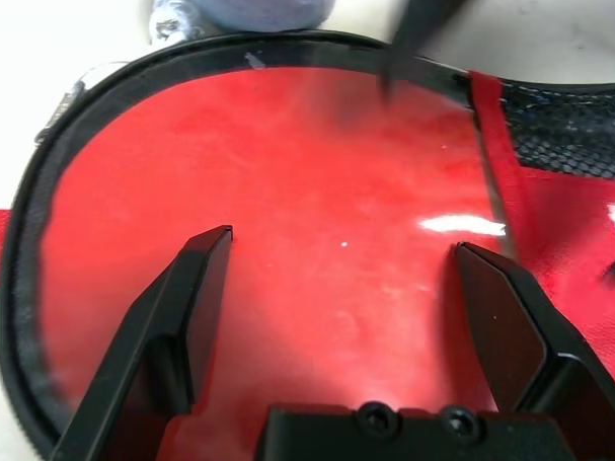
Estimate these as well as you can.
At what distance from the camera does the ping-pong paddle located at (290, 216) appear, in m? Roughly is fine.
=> 0.12 metres
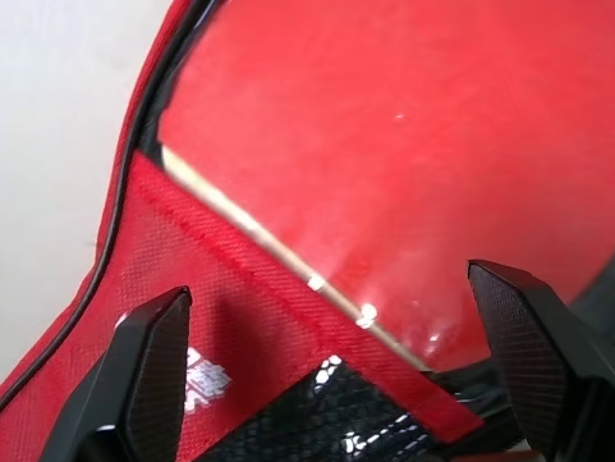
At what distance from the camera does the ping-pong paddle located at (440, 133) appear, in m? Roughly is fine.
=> 0.17 metres
